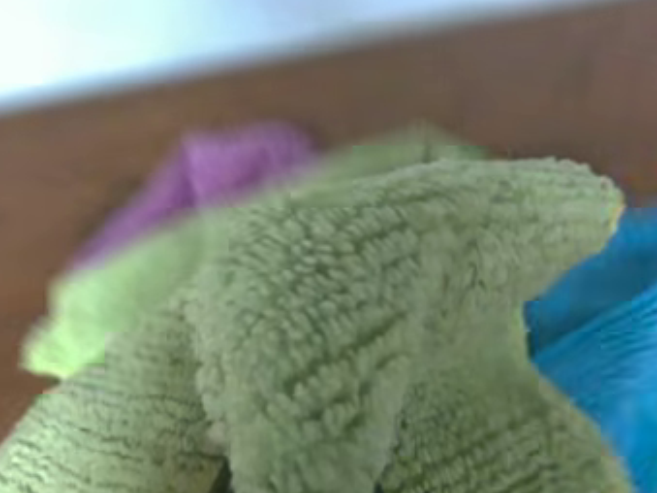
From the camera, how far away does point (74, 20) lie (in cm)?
31.4

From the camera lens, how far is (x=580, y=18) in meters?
0.384

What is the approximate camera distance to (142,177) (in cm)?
32.3

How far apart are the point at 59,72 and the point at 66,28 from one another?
0.029m

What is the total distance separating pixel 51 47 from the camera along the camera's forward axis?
12.66 inches

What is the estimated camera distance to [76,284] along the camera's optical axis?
274 millimetres

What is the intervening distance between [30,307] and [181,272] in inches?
3.72

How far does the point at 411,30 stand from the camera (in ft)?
1.230

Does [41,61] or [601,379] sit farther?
[41,61]

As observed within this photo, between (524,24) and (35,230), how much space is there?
300 millimetres

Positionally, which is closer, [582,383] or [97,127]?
[582,383]

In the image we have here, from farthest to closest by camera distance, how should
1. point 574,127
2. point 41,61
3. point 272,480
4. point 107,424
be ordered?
point 574,127 → point 41,61 → point 107,424 → point 272,480

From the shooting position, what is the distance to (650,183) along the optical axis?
1.107 feet

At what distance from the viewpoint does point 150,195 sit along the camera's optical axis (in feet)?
1.007

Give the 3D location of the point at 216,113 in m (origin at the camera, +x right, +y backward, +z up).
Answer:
(-0.062, -0.342, 0.073)

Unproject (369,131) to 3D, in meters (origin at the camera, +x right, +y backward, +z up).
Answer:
(0.021, -0.342, 0.062)

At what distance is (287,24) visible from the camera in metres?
0.353

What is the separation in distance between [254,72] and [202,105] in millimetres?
36

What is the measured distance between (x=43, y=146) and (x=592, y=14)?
327 millimetres

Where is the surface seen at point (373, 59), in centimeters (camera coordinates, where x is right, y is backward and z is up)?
(2.5, -36.3, 10.7)

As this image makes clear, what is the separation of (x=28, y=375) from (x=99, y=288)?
0.058 m

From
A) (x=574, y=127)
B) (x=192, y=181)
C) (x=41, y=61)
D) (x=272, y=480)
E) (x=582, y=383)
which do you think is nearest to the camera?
(x=272, y=480)

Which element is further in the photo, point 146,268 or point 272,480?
point 146,268
